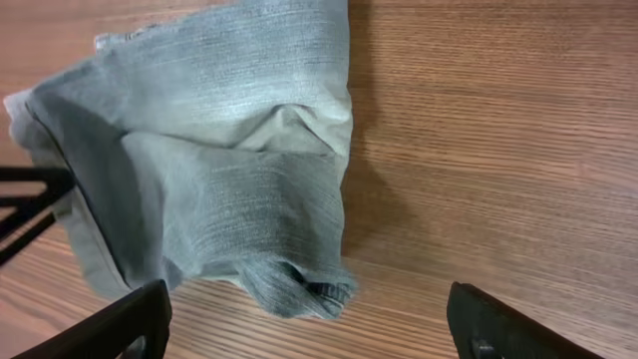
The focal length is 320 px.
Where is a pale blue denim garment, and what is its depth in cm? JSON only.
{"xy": [193, 124], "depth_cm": 25.2}
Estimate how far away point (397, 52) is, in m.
0.230
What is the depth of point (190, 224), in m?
0.204
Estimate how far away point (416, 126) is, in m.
0.234
